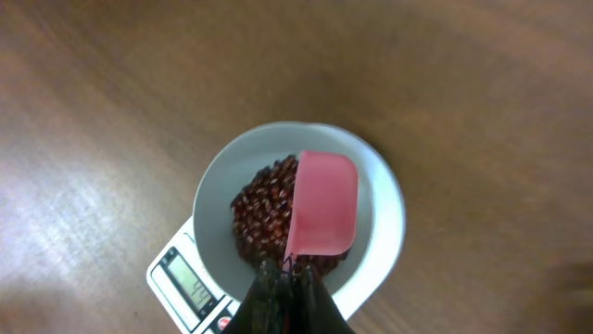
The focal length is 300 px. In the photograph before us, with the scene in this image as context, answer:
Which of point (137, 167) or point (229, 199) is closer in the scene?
point (229, 199)

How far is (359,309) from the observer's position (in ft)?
0.798

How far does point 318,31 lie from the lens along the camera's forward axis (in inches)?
12.75

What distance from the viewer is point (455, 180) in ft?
0.829

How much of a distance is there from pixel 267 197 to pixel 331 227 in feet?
0.442

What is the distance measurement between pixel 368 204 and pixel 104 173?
29.6cm

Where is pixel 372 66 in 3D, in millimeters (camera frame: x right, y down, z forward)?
(78, -99, 298)

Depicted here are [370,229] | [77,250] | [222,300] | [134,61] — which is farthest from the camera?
[134,61]

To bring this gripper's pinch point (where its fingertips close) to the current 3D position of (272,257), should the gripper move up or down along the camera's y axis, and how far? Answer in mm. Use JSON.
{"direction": "down", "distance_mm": 32}

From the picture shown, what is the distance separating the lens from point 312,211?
0.104 m

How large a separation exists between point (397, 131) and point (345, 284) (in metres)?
0.157

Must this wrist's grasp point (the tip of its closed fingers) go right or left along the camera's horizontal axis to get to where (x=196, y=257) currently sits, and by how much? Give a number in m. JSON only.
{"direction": "left", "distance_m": 0.085}

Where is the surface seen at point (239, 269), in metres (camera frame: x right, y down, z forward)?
(-0.038, 0.073, 0.212)

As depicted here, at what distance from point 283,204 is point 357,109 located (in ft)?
0.407

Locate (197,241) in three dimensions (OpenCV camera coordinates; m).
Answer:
(-0.064, 0.050, 0.199)

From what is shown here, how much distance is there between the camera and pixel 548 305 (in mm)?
216

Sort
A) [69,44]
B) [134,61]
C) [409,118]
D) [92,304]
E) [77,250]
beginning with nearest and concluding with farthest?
[409,118]
[92,304]
[77,250]
[134,61]
[69,44]

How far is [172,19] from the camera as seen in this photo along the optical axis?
37.9cm

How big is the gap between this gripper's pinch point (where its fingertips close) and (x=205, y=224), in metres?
0.130

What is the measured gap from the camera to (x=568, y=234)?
22.4 centimetres

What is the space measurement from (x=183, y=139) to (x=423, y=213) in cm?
25.0

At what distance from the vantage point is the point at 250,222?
0.230 metres

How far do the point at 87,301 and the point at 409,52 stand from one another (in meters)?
0.407

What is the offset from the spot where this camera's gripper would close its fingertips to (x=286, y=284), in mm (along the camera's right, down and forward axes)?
(-2, -5, -18)

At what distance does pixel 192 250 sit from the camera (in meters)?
0.267

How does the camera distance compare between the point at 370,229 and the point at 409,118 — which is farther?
the point at 409,118
